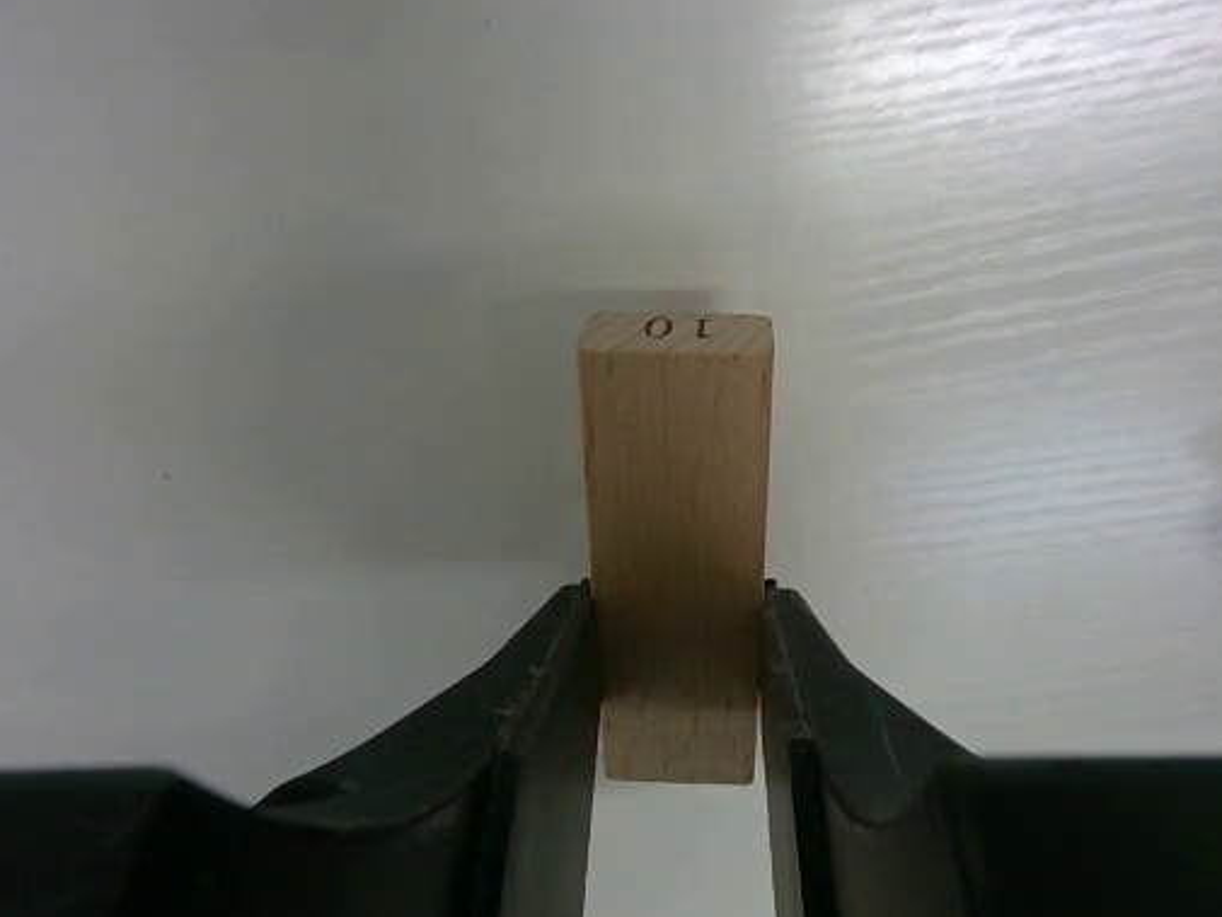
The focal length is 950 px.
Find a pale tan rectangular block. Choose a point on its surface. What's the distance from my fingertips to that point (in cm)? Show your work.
Where the fingertips would meet: at (679, 603), depth ~ 14.9 cm
Pale tan rectangular block: at (673, 385), depth ~ 12.0 cm
Forward = object depth - fingertip depth = 12.0 - 14.9 = -2.9 cm
Right of the fingertips ~ 0.1 cm
Down from the fingertips ~ -3.1 cm
Total distance = sqrt(forward**2 + right**2 + down**2) = sqrt((-2.9)**2 + 0.1**2 + (-3.1)**2) = 4.2 cm
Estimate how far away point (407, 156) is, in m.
0.13
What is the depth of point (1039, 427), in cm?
15.3
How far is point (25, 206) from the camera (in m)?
0.14
